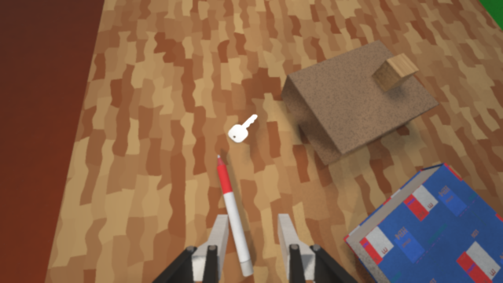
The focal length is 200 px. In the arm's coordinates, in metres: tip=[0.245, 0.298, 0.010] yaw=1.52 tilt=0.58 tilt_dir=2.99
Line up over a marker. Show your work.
Marker: at (234, 219)
Where the gripper would land: (250, 222)
Gap right in the image ≈ -0.017 m
Gap up in the image ≈ 0.003 m
Image right, in the arm's axes = (cos(yaw), sin(yaw)) = (cos(1.52), sin(1.52)) = (0.051, 0.999)
Image up, in the arm's axes = (-sin(yaw), cos(yaw)) = (-0.999, 0.051)
Move = gap right × image right + gap up × image up = -0.017 × (0.051, 0.999) + 0.003 × (-0.999, 0.051) = (-0.004, -0.017) m
Target = tip + move = (0.245, 0.298) + (-0.004, -0.017) = (0.241, 0.281) m
Length of the move = √((-0.004)² + (-0.017)²) = 0.017 m
Lined up already (within 0.02 m)? 0.017 < 0.02, so yes
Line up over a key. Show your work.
Key: at (240, 130)
Where the gripper would land: (250, 222)
Gap right in the image ≈ -0.011 m
Gap up in the image ≈ 0.116 m
Image right, in the arm's axes = (cos(yaw), sin(yaw)) = (cos(1.52), sin(1.52)) = (0.051, 0.999)
Image up, in the arm's axes = (-sin(yaw), cos(yaw)) = (-0.999, 0.051)
Move = gap right × image right + gap up × image up = -0.011 × (0.051, 0.999) + 0.116 × (-0.999, 0.051) = (-0.116, -0.005) m
Target = tip + move = (0.245, 0.298) + (-0.116, -0.005) = (0.129, 0.293) m
Length of the move = √((-0.116)² + (-0.005)²) = 0.116 m
Lined up already (within 0.02 m)? 0.116 ≥ 0.02, so no
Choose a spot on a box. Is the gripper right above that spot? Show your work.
Box: at (350, 101)
Where the gripper would land: (250, 222)
Gap right in the image ≈ 0.123 m
Gap up in the image ≈ 0.136 m
Image right, in the arm's axes = (cos(yaw), sin(yaw)) = (cos(1.52), sin(1.52)) = (0.051, 0.999)
Image up, in the arm's axes = (-sin(yaw), cos(yaw)) = (-0.999, 0.051)
Move = gap right × image right + gap up × image up = 0.123 × (0.051, 0.999) + 0.136 × (-0.999, 0.051) = (-0.130, 0.130) m
Target = tip + move = (0.245, 0.298) + (-0.130, 0.130) = (0.115, 0.428) m
Length of the move = √((-0.130)² + 0.130²) = 0.184 m
Lined up (within 0.02 m)? 0.184 ≥ 0.02, so no
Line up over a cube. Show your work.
Cube: at (394, 71)
Where the gripper would land: (250, 222)
Gap right in the image ≈ 0.167 m
Gap up in the image ≈ 0.161 m
Image right, in the arm's axes = (cos(yaw), sin(yaw)) = (cos(1.52), sin(1.52)) = (0.051, 0.999)
Image up, in the arm's axes = (-sin(yaw), cos(yaw)) = (-0.999, 0.051)
Move = gap right × image right + gap up × image up = 0.167 × (0.051, 0.999) + 0.161 × (-0.999, 0.051) = (-0.152, 0.175) m
Target = tip + move = (0.245, 0.298) + (-0.152, 0.175) = (0.093, 0.473) m
Length of the move = √((-0.152)² + 0.175²) = 0.232 m
Lined up already (within 0.02 m)? 0.232 ≥ 0.02, so no
